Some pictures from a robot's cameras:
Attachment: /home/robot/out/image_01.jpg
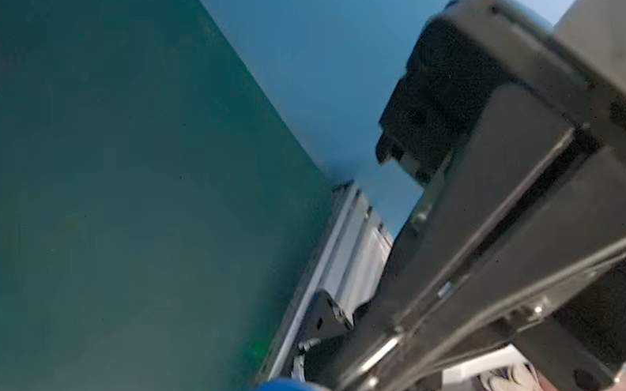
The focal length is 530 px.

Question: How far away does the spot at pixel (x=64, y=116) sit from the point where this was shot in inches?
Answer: 16.2in.

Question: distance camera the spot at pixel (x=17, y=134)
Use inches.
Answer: 14.7in.

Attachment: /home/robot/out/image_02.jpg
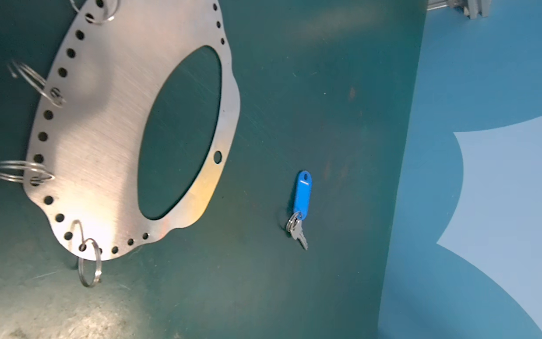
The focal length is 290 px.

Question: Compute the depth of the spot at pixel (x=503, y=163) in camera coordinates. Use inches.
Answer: 22.6in.

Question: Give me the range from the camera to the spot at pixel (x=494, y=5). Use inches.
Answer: 24.0in.

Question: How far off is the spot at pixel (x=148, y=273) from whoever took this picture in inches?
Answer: 6.8in.

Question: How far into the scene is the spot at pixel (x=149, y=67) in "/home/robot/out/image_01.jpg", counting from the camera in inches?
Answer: 20.1in.

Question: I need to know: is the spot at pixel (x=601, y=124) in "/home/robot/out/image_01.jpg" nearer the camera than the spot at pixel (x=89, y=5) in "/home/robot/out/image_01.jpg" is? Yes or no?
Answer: Yes.

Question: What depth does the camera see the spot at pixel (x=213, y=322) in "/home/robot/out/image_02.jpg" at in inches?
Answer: 8.8in.

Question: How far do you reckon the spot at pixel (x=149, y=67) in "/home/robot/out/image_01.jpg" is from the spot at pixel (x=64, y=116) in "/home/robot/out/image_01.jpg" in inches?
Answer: 4.7in.

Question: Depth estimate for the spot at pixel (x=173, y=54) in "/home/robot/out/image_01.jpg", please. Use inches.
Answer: 21.6in.

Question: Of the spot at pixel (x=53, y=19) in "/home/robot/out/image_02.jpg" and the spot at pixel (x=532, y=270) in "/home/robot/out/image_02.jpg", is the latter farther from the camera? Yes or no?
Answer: Yes.

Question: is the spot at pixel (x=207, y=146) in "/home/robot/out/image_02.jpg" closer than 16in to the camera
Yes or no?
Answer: Yes.

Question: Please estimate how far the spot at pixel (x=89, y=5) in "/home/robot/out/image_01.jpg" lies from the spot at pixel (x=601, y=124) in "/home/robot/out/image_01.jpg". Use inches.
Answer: 18.3in.

